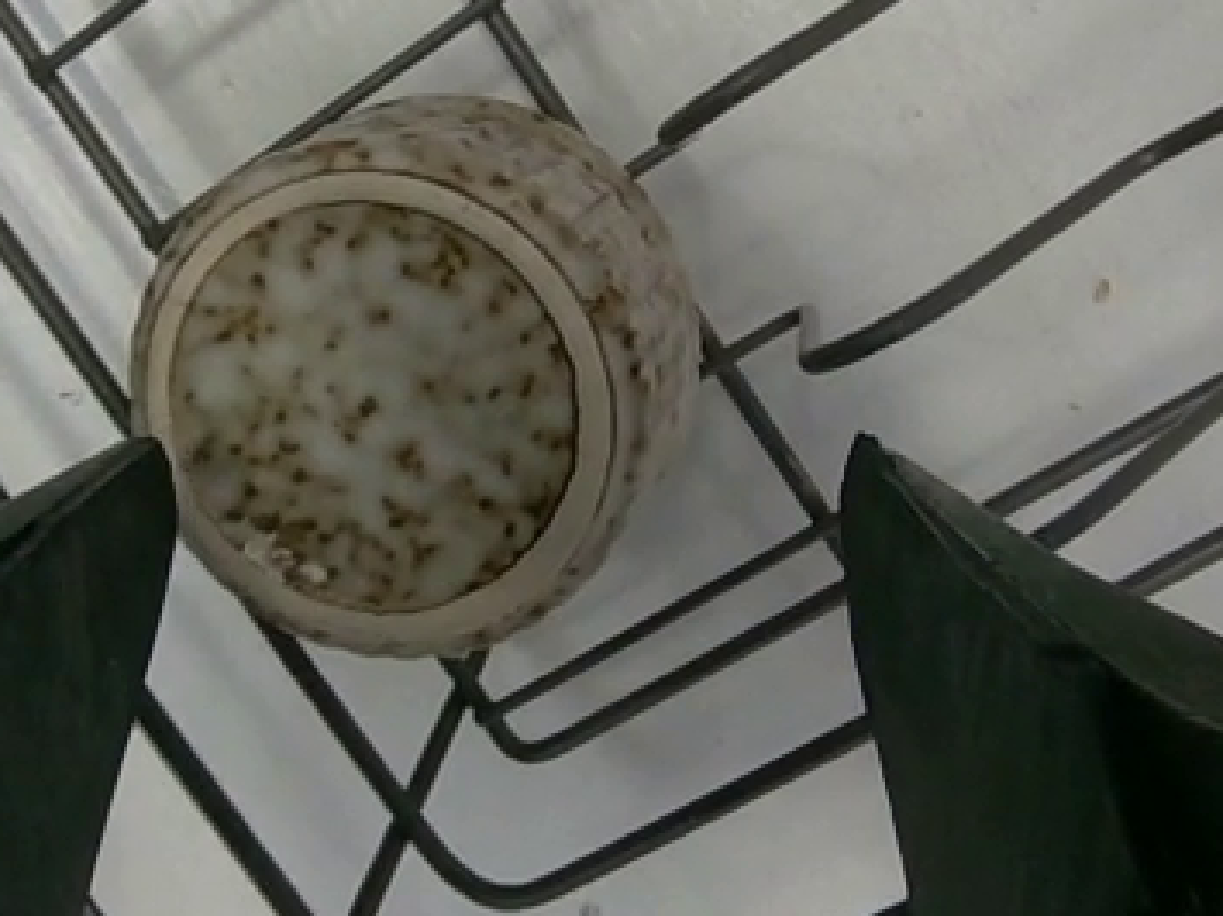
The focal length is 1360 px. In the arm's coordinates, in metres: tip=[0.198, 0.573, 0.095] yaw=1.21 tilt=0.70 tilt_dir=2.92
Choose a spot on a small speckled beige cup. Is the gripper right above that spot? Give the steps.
Small speckled beige cup: at (418, 366)
Spot straight below the gripper: (509, 456)
Gap right in the picture ≈ -0.010 m
Gap up in the picture ≈ 0.010 m
Picture right, in the arm's axes = (cos(yaw), sin(yaw)) = (cos(1.21), sin(1.21)) = (0.353, 0.936)
Picture up, in the arm's axes = (-sin(yaw), cos(yaw)) = (-0.936, 0.353)
Move = gap right × picture right + gap up × picture up = -0.010 × (0.353, 0.936) + 0.010 × (-0.936, 0.353) = (-0.013, -0.006) m
Target = tip + move = (0.198, 0.573) + (-0.013, -0.006) = (0.185, 0.567) m
Length of the move = √((-0.013)² + (-0.006)²) = 0.014 m
Lined up (within 0.02 m)? 0.014 < 0.02, so yes
